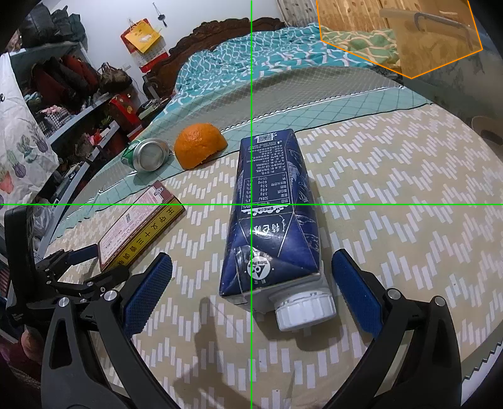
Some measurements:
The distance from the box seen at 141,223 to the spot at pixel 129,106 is 2189 millimetres.
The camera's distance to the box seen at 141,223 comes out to 173 millimetres.
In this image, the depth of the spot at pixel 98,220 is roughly 280 millimetres.
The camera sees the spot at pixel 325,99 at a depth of 273 millimetres.
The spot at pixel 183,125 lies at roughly 449 millimetres from the camera.
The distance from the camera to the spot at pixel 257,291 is 72 millimetres.
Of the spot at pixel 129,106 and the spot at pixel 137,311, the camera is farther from the spot at pixel 129,106.
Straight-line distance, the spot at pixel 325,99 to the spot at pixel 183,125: 347 millimetres.
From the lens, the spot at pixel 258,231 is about 86 millimetres away.
